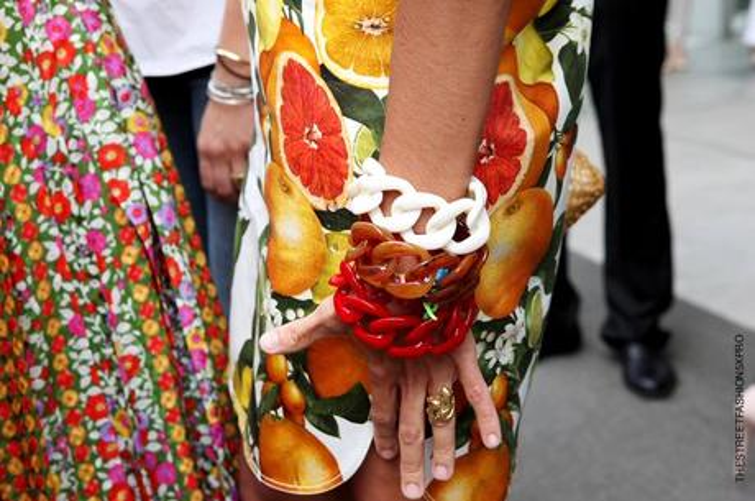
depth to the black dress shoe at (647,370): 263 centimeters
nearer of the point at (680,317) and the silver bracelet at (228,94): the silver bracelet at (228,94)
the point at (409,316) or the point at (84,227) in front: the point at (409,316)
